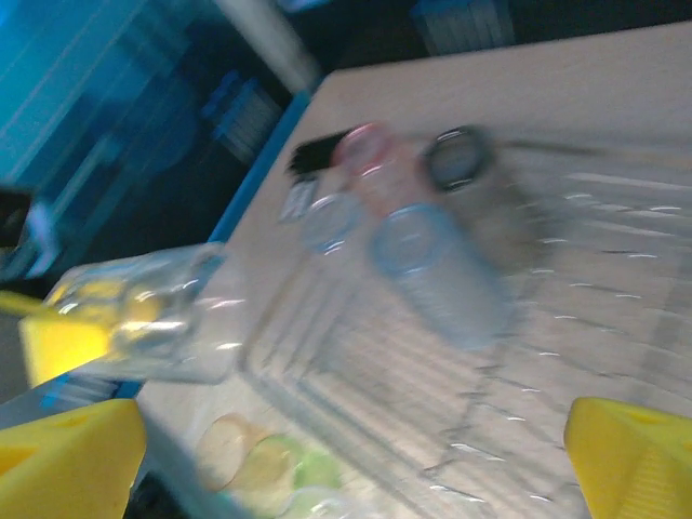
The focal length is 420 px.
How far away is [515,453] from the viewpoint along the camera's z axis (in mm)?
365

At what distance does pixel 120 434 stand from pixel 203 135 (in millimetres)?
768

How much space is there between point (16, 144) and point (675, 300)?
793mm

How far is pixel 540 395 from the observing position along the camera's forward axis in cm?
37.6

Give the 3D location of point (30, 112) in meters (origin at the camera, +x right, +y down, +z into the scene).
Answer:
(-0.441, -0.210, 0.583)

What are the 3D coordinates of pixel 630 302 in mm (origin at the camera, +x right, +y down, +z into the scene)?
(251, 34, 371)

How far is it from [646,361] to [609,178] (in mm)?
193

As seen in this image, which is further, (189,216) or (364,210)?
(189,216)

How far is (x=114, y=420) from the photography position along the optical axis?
0.273ft

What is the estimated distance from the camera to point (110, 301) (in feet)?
0.750

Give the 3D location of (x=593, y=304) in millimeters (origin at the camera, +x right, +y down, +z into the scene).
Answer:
(226, 37, 387)

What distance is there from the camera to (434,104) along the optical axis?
2.091ft

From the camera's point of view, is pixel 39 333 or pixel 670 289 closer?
pixel 39 333

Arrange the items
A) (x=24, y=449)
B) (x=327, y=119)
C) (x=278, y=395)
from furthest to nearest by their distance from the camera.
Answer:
1. (x=327, y=119)
2. (x=278, y=395)
3. (x=24, y=449)

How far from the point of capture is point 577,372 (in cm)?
36.8

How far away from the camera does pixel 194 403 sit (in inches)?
24.11

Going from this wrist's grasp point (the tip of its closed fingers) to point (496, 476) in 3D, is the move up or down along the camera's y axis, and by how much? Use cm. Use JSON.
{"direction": "down", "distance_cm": 14.9}

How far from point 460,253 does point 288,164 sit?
0.493 metres

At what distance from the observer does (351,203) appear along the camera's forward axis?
38.2cm

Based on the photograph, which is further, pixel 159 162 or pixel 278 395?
pixel 159 162

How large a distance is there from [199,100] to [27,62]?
0.823ft

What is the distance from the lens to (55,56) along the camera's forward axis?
0.592 metres

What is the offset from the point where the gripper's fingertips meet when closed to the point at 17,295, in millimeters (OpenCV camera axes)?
(-202, -15, 162)

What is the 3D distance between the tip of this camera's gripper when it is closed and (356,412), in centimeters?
39.5

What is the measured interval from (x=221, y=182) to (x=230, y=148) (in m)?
0.068

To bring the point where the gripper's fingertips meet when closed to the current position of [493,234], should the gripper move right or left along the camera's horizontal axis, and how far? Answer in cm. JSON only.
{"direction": "right", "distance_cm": 12.2}

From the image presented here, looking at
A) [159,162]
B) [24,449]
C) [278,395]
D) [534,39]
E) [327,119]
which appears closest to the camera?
[24,449]
